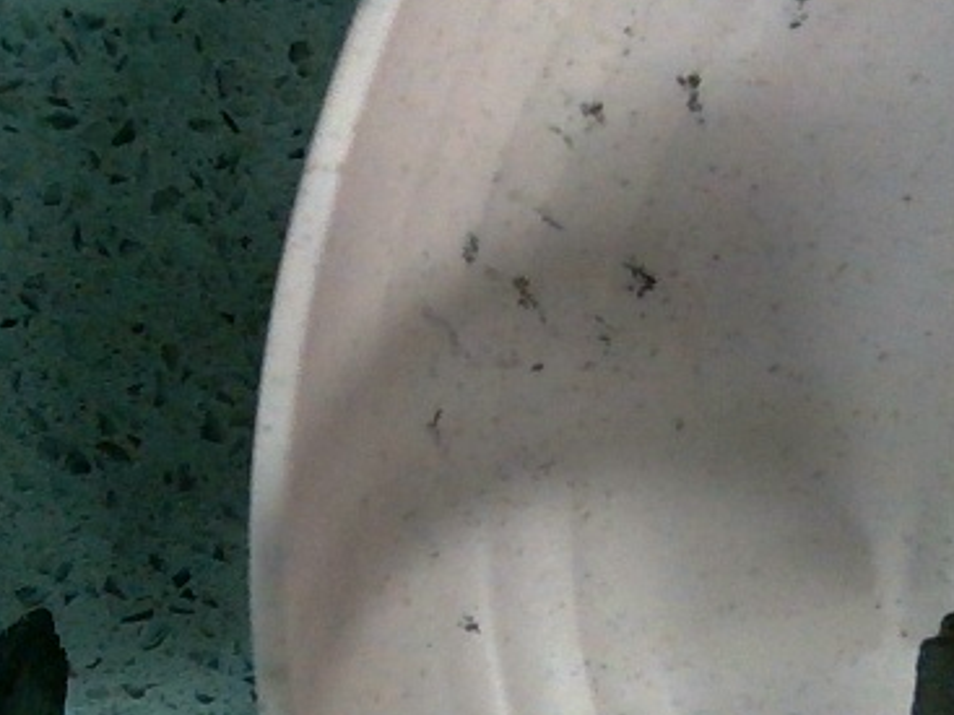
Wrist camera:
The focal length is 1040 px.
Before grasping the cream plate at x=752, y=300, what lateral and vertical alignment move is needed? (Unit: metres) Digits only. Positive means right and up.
+0.028, +0.028
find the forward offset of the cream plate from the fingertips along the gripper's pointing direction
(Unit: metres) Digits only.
0.021
